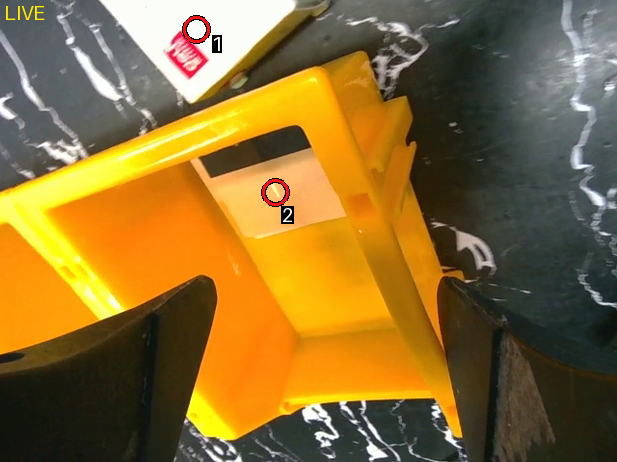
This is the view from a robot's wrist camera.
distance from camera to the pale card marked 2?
0.196 metres.
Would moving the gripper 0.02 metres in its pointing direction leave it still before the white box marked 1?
Yes.
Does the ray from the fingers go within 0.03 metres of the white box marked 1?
No.
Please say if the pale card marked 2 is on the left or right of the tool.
Left.
